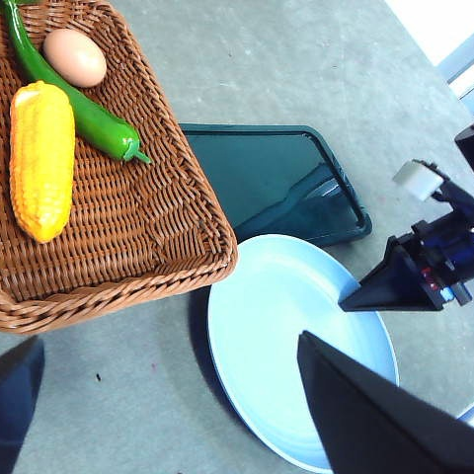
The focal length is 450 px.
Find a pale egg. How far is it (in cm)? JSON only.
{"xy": [73, 56], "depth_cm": 39.1}
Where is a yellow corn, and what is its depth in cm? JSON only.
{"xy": [41, 158], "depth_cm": 30.6}
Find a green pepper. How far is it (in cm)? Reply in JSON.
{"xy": [77, 98], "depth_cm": 37.9}
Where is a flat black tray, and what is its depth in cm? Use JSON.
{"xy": [275, 183], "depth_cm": 50.7}
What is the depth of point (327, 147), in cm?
58.7
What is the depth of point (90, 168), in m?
0.385
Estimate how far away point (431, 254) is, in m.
0.382
